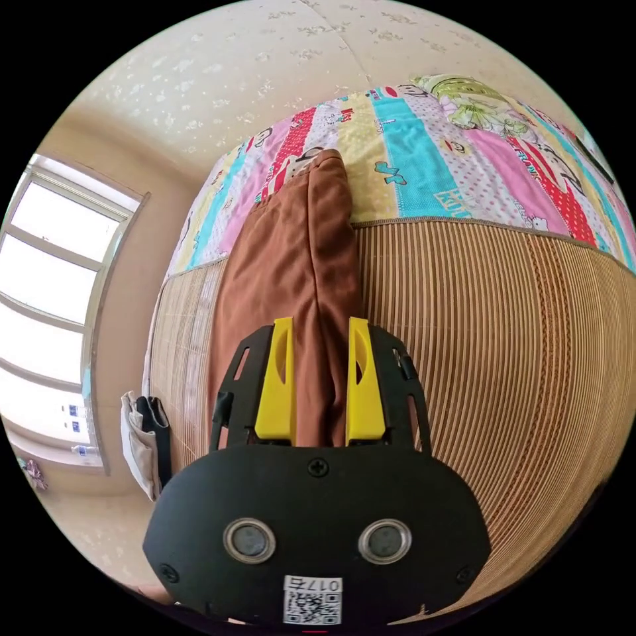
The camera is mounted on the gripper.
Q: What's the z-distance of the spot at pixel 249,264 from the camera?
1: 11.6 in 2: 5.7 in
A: 1
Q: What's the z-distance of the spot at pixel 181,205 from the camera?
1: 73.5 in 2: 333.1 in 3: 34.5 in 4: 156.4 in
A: 3
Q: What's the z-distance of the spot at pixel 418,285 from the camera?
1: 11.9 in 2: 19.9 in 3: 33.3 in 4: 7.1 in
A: 4
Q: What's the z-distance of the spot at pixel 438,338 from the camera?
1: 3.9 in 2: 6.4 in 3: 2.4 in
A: 2
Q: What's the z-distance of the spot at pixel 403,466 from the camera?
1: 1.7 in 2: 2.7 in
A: 1
